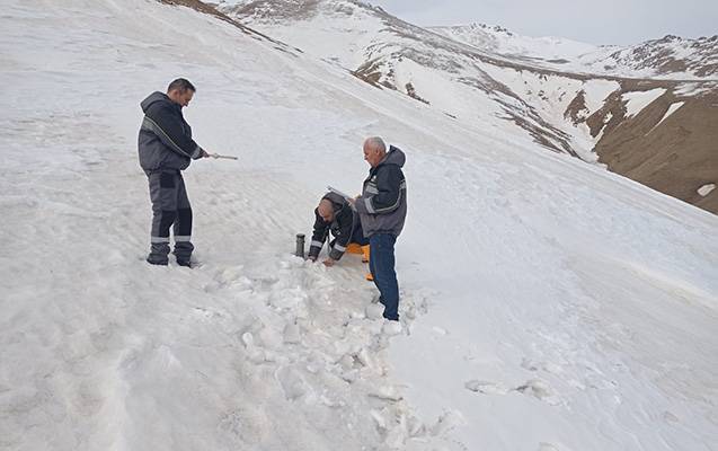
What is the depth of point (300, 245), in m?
7.059
